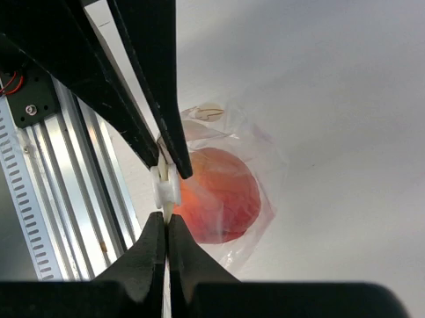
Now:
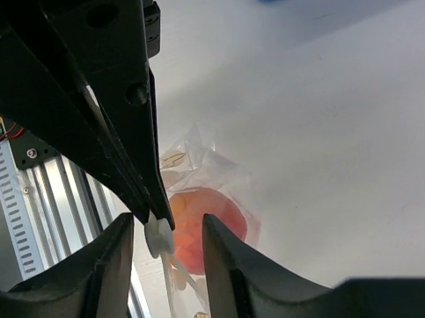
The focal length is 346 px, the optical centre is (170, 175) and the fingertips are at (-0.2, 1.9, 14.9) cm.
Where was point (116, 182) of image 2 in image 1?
[118, 114]
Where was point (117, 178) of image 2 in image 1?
[119, 110]
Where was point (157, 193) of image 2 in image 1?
[174, 129]
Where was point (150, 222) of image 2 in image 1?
[158, 167]
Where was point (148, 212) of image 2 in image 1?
[157, 155]
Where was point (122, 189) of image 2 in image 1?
[125, 124]
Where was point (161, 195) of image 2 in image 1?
[180, 131]
